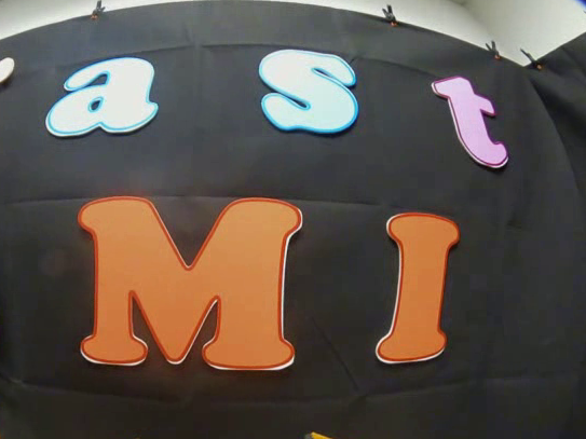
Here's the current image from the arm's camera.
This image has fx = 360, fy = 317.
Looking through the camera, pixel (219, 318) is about 47.9 cm away.
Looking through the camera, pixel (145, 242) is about 47.8 cm away.
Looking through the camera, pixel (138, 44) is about 57.6 cm away.
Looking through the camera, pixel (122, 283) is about 46.3 cm away.
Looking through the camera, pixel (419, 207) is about 57.2 cm away.
